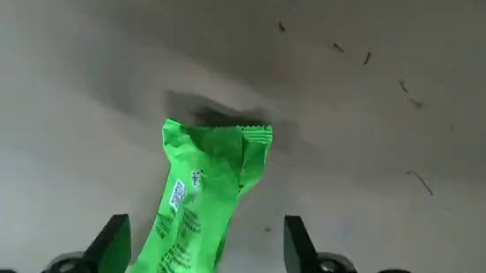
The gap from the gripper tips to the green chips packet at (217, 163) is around 3.1 cm.
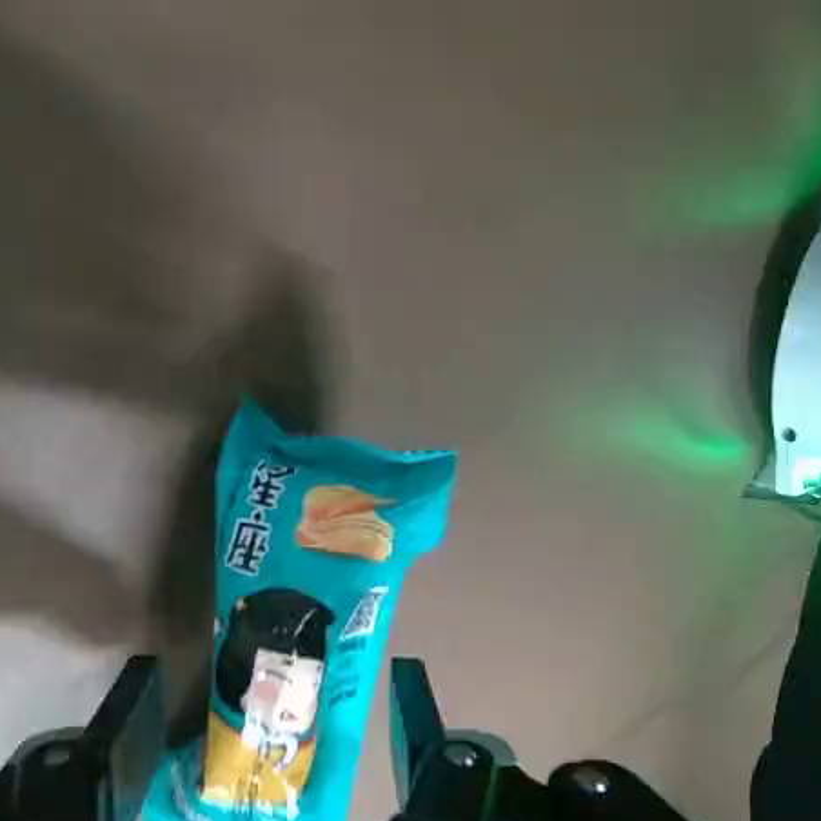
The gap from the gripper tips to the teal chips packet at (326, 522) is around 3.9 cm.
